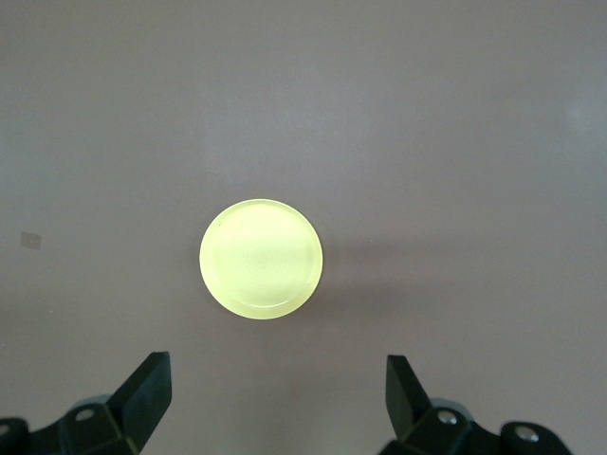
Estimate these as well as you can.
How far away does the spot at x=372, y=80 sit from the point where this was shot? In centimetres, please. -> The depth is 54.0 cm.
What's the depth of the spot at x=415, y=38 in this frame? In centimetres, please. -> About 53.3 cm.
what's the real distance the spot at x=372, y=80 to the spot at x=458, y=163
In centimetres, please. -> The distance is about 18.0 cm.
Report the depth value at the spot at x=553, y=63. In centimetres, please. -> The spot at x=553, y=63 sits about 53.7 cm away.
What's the camera's distance to the spot at x=458, y=163? In centimetres, please. -> It's 55.3 cm away.
What's the distance from my viewpoint to the spot at x=260, y=47? In centimetres, please. -> The camera is 53.4 cm from the spot at x=260, y=47.
